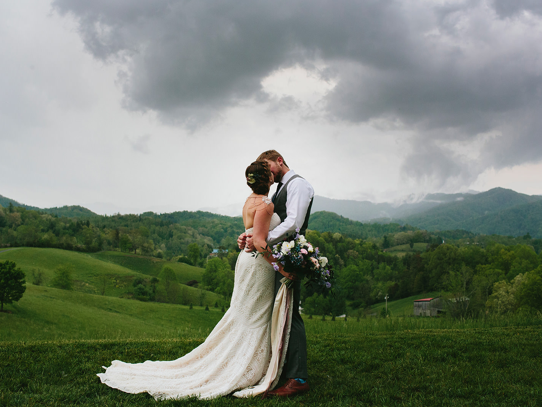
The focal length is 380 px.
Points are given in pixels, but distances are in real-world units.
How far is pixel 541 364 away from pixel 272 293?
3.96 meters

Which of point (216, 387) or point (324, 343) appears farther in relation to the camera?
point (324, 343)

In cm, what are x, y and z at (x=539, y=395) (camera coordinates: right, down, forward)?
(293, 209, 406)

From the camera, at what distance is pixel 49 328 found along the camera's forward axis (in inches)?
1834

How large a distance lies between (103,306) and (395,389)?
61.0 m

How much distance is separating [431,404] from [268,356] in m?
1.88

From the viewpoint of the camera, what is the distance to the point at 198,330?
975cm

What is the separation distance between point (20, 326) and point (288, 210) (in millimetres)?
53501

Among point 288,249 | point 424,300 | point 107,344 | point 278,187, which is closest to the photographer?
point 288,249

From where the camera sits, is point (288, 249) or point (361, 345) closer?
point (288, 249)

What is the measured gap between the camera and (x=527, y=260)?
226ft

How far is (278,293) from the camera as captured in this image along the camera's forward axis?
4671 mm

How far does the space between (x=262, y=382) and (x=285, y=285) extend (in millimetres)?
1154

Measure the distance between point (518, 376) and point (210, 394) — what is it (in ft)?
12.7

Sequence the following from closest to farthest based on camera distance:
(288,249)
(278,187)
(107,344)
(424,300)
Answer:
(288,249)
(278,187)
(107,344)
(424,300)

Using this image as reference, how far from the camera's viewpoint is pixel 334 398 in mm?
4141

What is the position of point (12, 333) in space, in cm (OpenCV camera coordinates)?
(-2957, 1483, 4351)

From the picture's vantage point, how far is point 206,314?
209ft

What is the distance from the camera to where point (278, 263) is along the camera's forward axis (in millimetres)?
4347

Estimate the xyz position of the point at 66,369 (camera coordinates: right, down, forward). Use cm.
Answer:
(-278, 225, 515)

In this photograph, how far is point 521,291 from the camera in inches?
1901

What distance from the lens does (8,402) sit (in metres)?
3.91

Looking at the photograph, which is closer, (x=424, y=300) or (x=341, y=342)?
(x=341, y=342)
